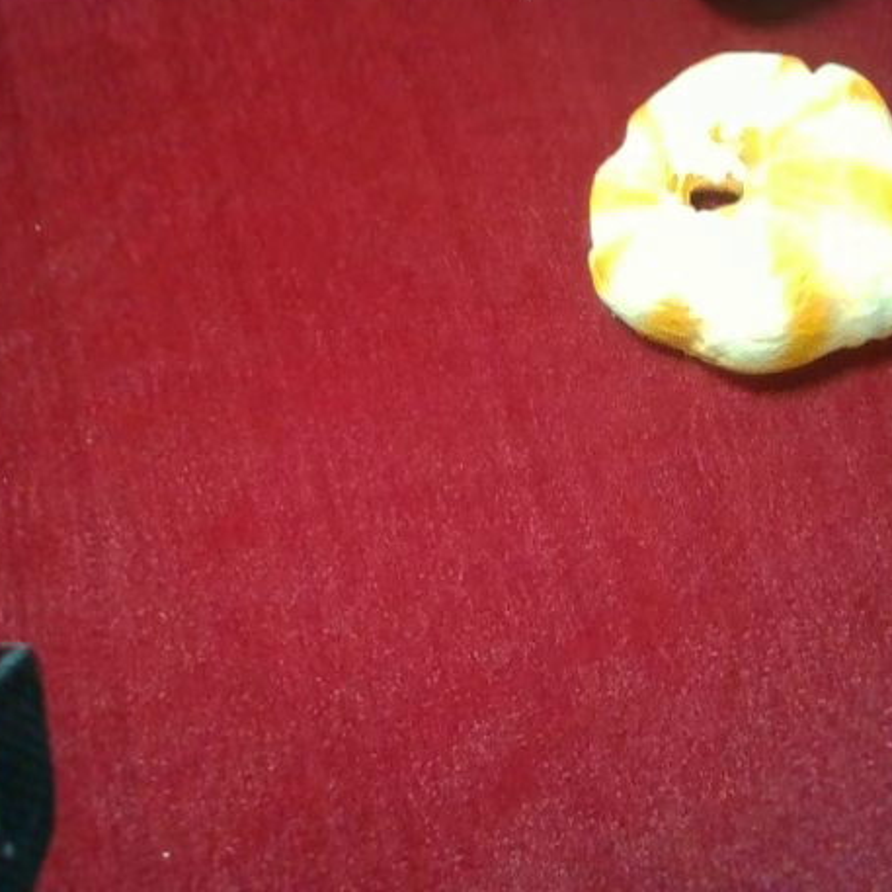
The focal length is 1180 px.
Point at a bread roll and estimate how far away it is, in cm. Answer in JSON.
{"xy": [766, 211], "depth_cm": 35.2}
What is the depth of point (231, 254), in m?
0.402
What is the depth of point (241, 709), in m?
0.353
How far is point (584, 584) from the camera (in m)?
0.360
